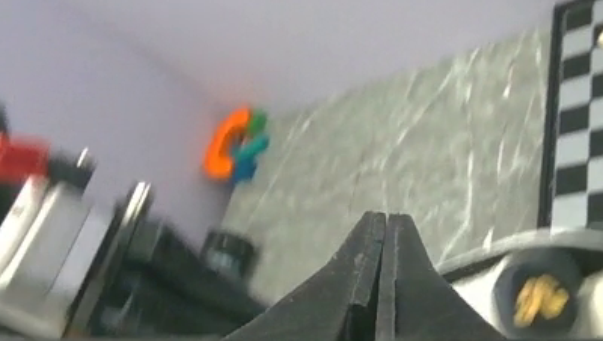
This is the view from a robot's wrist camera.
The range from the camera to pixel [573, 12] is 0.709 m.
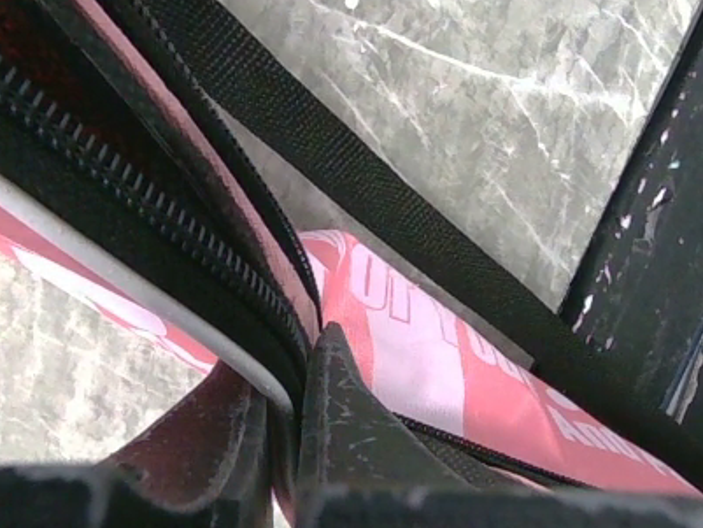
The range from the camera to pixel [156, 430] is 0.090 m.
